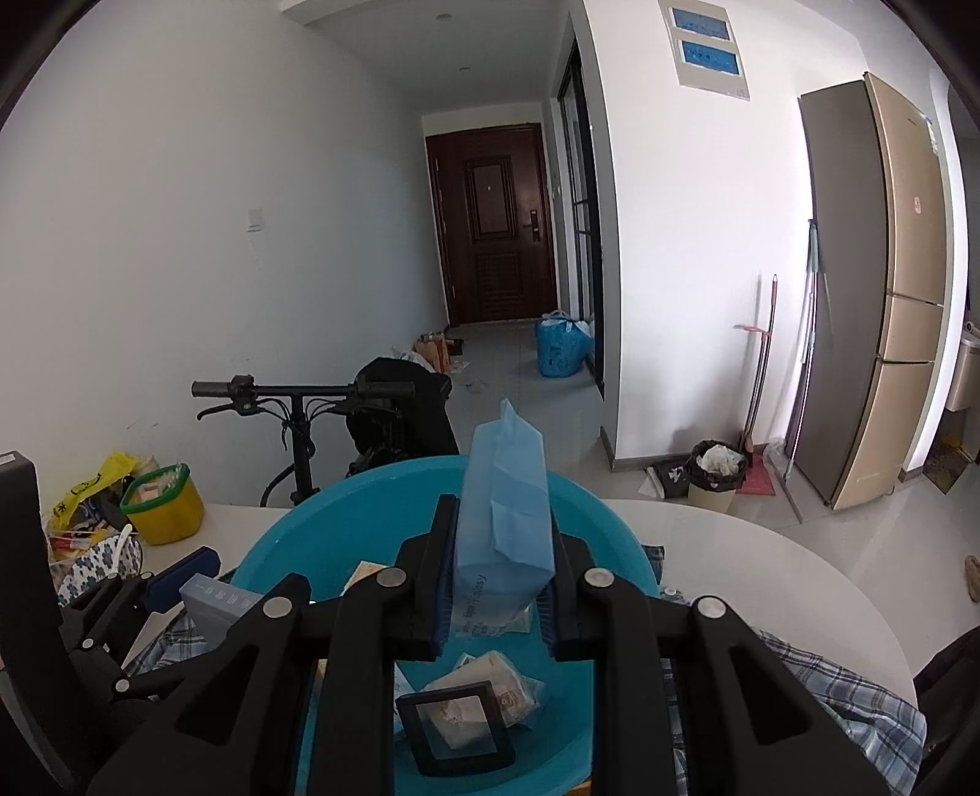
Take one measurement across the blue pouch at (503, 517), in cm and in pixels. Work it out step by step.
Physical size ≈ 1.9 cm
Edges: (458, 516), (550, 520)
Size in pixels = sqrt((550 - 458)^2 + (520 - 516)^2) = 92 px
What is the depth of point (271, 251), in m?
1.160
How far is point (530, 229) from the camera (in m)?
3.645
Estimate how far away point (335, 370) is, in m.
1.697
